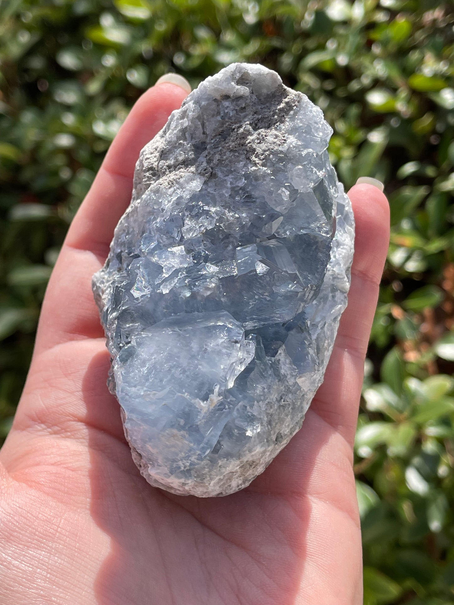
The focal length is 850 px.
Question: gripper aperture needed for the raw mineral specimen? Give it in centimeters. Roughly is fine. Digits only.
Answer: 5

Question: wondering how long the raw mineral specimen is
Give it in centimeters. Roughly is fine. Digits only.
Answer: 9

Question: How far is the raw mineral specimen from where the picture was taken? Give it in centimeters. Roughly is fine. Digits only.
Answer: 18

